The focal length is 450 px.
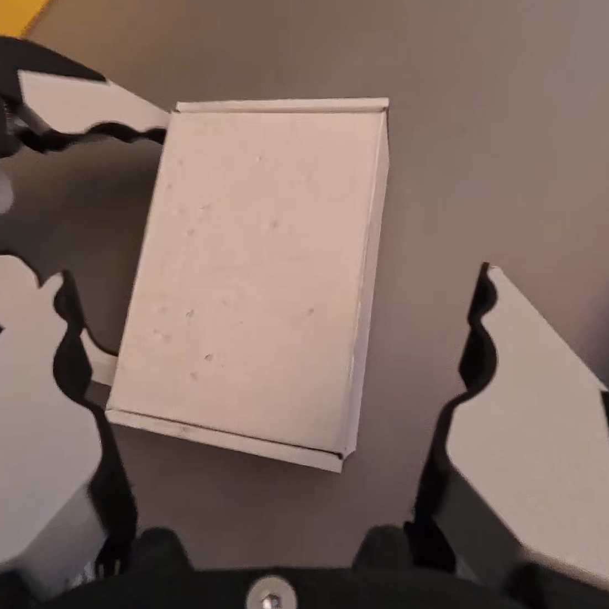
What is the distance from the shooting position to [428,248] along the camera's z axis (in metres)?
0.23

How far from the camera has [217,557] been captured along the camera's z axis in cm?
22.0

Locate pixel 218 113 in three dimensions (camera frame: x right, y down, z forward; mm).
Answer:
(-42, -92, 211)

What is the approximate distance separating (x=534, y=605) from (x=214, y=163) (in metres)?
0.19

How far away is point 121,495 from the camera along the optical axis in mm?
76

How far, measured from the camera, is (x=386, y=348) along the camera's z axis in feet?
0.75

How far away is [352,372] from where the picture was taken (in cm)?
17.6

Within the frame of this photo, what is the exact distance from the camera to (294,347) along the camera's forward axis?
18.1 centimetres

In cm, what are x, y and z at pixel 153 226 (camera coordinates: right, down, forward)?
(-7.2, -3.7, 20.5)

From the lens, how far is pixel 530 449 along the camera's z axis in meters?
0.07

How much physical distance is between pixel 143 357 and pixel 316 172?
0.365 feet

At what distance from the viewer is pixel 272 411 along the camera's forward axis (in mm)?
177

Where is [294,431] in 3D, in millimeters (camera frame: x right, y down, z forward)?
(-4, 49, 174)

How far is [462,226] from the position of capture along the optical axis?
0.769 feet

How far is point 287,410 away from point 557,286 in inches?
5.67
